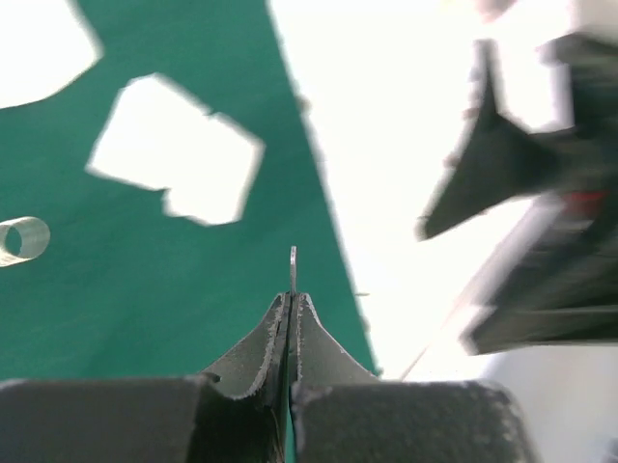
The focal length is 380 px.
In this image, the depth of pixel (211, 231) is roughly 11.5 inches.
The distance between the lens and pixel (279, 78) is 12.2 inches.
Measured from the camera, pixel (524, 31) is 18.6 inches away.
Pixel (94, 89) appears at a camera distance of 9.7 inches.
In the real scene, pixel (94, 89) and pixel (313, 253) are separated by 8.1 inches, point to point.
